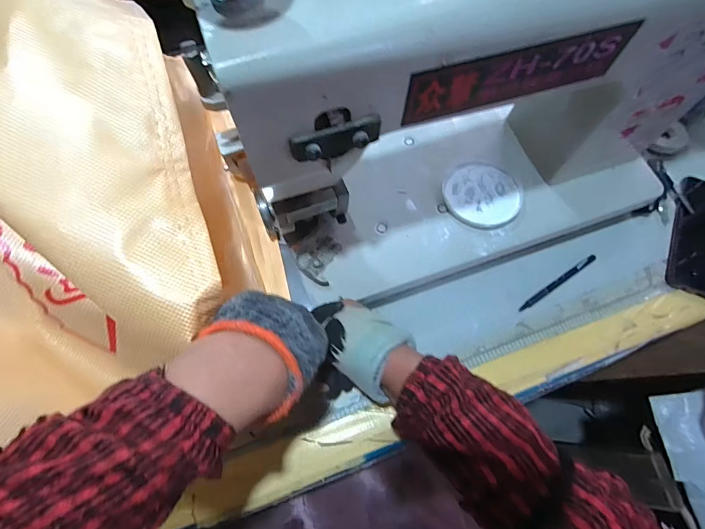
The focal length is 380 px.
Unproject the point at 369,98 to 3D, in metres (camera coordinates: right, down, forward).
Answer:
(0.010, -0.102, 0.232)

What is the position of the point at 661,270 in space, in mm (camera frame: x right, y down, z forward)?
(382, 7, 466)

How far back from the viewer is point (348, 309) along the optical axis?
1.120ft

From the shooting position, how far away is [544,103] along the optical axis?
407 millimetres

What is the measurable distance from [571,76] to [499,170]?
0.180 metres

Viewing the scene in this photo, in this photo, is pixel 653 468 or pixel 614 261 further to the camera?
pixel 653 468

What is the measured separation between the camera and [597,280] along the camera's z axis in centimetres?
46.1

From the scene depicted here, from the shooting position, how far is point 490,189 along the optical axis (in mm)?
442

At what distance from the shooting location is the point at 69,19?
0.996ft

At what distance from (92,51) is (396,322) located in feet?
1.221

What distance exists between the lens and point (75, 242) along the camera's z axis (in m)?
0.255

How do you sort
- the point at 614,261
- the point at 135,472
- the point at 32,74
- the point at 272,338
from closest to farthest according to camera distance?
the point at 135,472, the point at 272,338, the point at 32,74, the point at 614,261

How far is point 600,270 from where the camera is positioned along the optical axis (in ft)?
1.520

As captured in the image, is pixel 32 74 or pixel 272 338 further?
pixel 32 74

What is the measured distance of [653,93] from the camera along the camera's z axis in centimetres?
33.6

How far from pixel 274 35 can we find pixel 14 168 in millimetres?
208

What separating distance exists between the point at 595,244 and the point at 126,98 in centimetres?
51.9

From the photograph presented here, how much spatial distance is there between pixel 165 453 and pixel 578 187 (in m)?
0.478

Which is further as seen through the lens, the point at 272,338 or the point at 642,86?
the point at 642,86

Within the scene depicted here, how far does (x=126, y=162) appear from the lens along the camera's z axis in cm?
28.2

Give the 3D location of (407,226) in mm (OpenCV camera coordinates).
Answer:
(62, -43, 423)

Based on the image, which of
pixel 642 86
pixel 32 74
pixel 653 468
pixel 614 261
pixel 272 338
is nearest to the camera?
pixel 272 338

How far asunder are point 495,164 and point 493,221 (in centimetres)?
8.0
